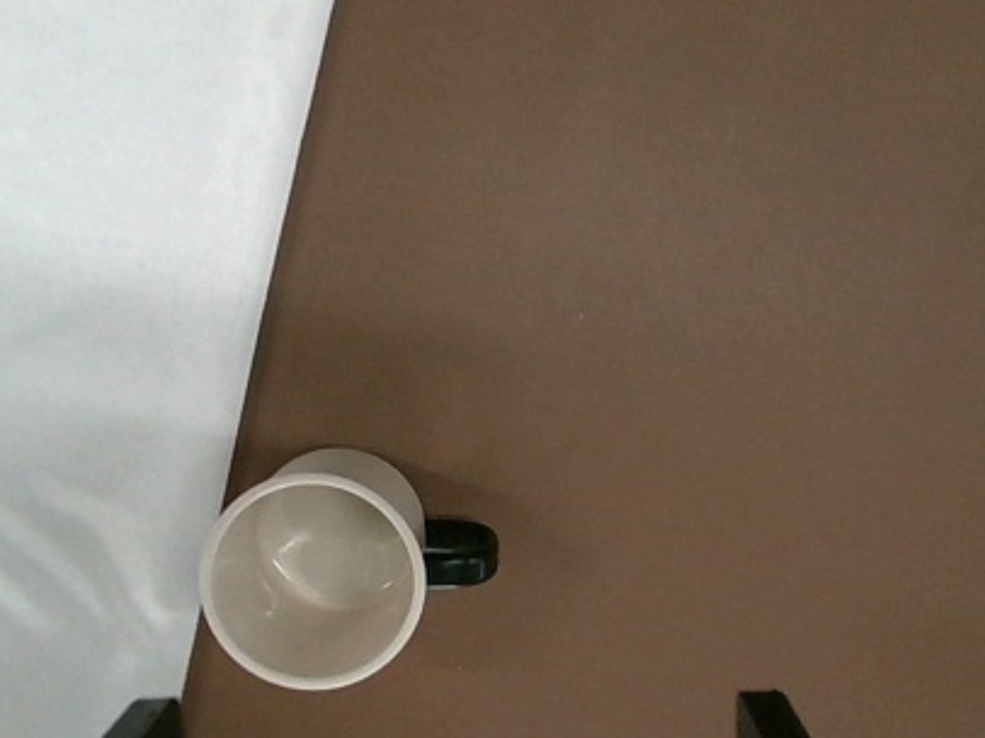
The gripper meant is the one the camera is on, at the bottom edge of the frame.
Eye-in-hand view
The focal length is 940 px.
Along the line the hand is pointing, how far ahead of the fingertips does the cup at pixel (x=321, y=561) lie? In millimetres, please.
305 millimetres
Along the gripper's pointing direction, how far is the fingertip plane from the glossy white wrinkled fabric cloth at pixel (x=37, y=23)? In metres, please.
0.313 metres
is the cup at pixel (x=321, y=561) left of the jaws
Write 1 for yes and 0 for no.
1
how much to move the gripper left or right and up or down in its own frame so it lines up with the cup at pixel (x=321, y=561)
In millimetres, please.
left: 89 millimetres; down: 75 millimetres
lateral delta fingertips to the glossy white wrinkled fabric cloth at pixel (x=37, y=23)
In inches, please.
left: 8.7 inches
